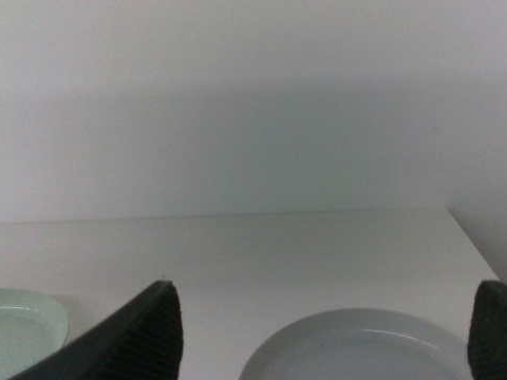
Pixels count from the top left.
The distance separating the mint bowl at (x=11, y=327) from the fingertips is 16.5 inches.
